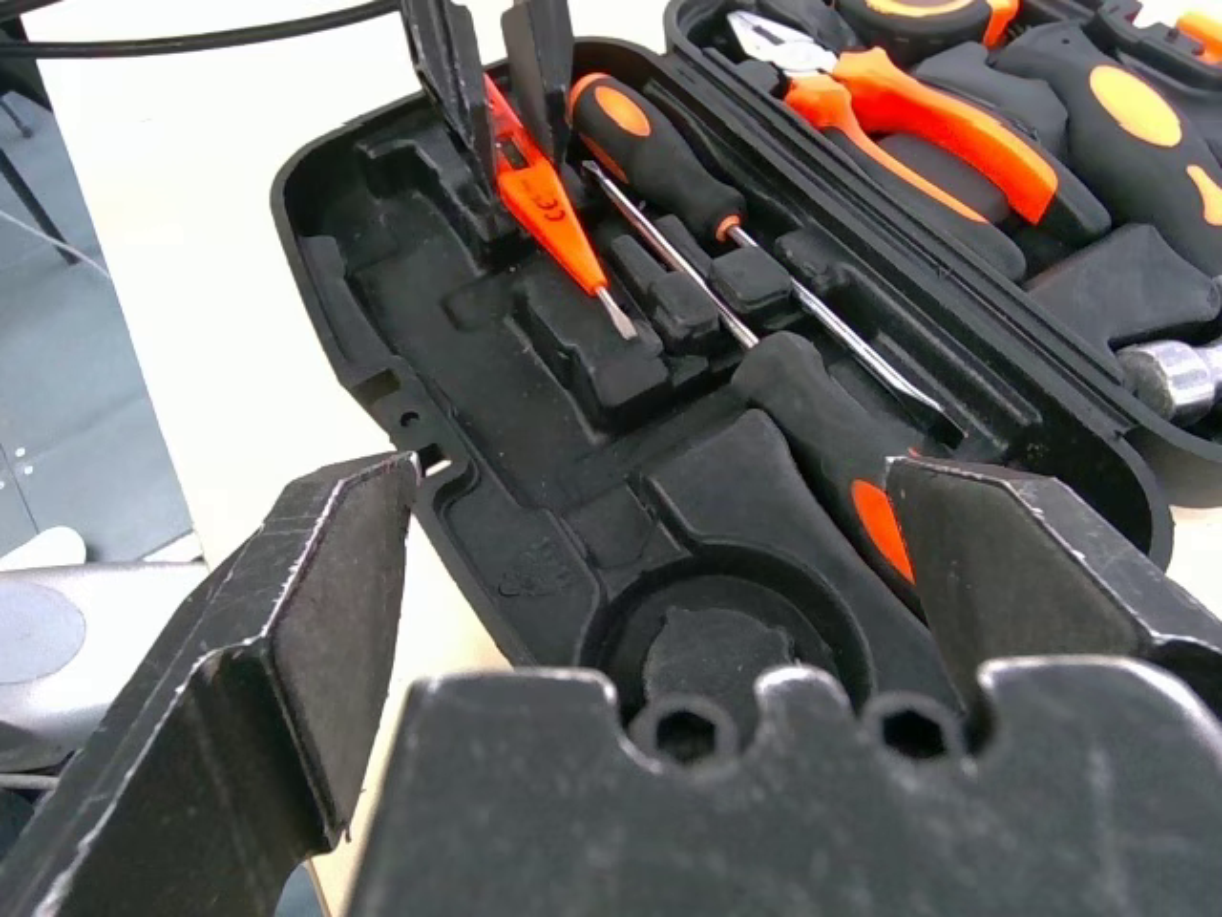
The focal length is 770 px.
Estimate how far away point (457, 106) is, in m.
0.22
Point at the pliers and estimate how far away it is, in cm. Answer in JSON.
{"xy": [854, 94], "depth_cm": 25.3}
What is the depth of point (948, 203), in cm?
21.8
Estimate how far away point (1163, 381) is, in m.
0.19
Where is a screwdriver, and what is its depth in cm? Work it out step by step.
Pixel: (842, 449)
Edge pixels: (738, 397), (808, 341)
Span in the image = √((808 - 738)² + (397 - 341)²) = 90 px
Physical span ≈ 2.2 cm
Depth = focal length · physical span / span in the image = 770 · 2.2 / 90 = 18.8 cm
